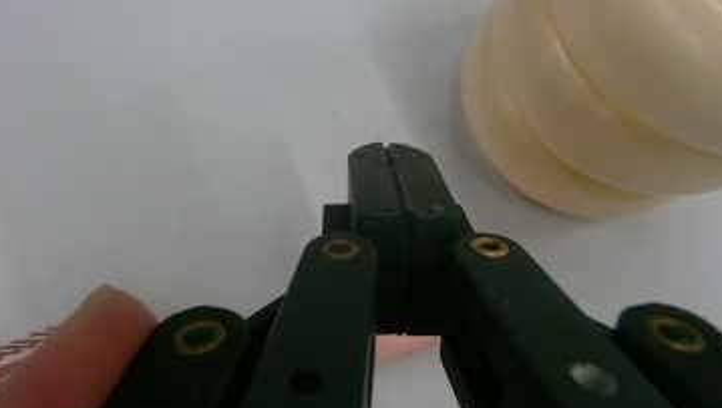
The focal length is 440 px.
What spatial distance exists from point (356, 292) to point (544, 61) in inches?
3.80

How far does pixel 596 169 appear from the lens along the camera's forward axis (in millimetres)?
137

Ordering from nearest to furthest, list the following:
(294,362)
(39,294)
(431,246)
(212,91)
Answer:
(294,362) → (431,246) → (39,294) → (212,91)

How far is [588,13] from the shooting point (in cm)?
10.2

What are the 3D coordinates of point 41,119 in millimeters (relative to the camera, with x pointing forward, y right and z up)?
(160, -120, 32)

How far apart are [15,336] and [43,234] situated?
0.03 metres

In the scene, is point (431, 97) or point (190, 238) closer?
point (190, 238)

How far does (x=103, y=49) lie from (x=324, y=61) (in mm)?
88

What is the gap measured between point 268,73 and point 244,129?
0.087 ft

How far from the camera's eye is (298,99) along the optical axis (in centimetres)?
17.6

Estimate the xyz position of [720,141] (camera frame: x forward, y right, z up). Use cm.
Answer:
(10.5, 8.7, 1.5)

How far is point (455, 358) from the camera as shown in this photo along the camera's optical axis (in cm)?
7.9

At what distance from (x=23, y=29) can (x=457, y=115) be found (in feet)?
0.58

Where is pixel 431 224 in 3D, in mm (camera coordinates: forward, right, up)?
(82, 13, -4)

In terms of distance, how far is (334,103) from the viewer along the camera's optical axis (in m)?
0.18

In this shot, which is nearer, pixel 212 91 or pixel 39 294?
pixel 39 294

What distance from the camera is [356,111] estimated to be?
0.18 m

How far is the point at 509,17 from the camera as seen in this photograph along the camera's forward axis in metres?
0.13

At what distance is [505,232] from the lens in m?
0.17

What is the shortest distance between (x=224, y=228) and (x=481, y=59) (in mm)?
113

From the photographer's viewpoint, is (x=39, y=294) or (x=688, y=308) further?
(x=688, y=308)

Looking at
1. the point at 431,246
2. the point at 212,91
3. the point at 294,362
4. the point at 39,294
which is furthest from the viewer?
the point at 212,91

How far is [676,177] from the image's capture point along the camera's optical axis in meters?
0.13
